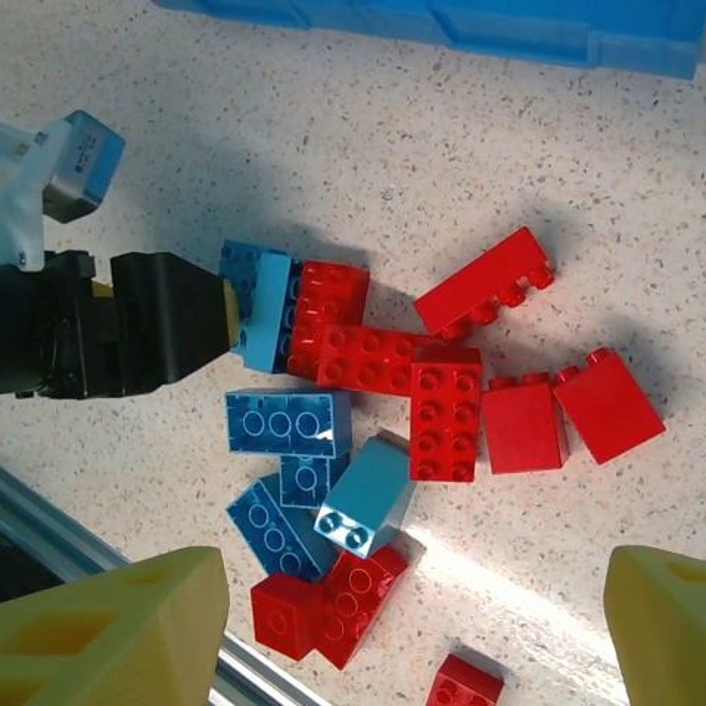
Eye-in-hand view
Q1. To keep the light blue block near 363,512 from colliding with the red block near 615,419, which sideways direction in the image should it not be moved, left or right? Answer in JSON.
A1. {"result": "right"}

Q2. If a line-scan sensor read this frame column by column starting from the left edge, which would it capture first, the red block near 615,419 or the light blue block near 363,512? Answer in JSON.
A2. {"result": "the light blue block"}

